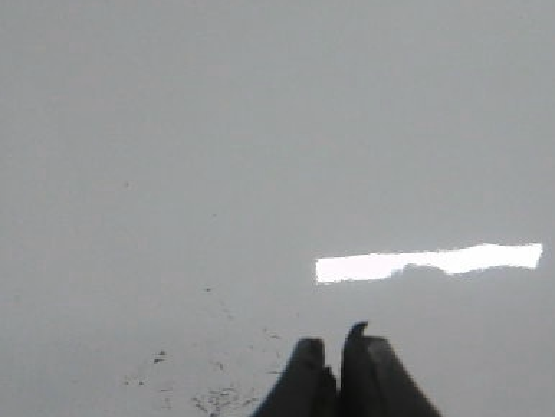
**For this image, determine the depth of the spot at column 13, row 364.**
Approximately 36.7 cm.

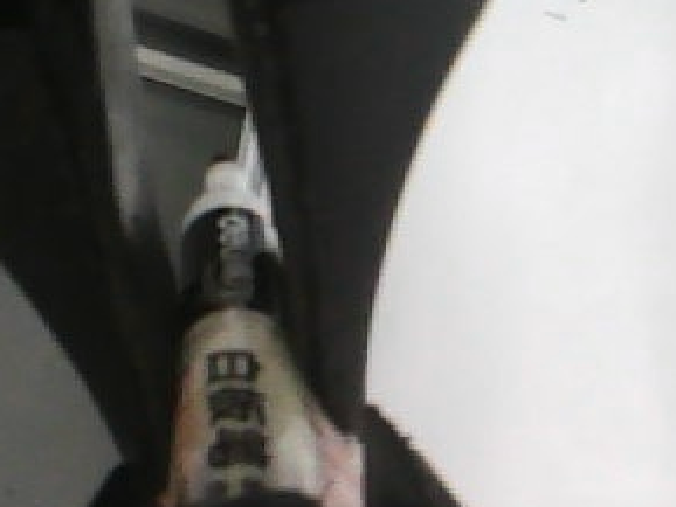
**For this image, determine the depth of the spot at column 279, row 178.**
Approximately 12.2 cm.

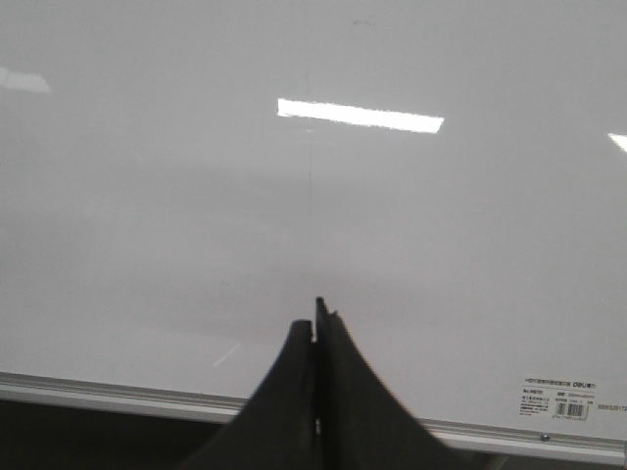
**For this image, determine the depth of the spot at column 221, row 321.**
Approximately 32.0 cm.

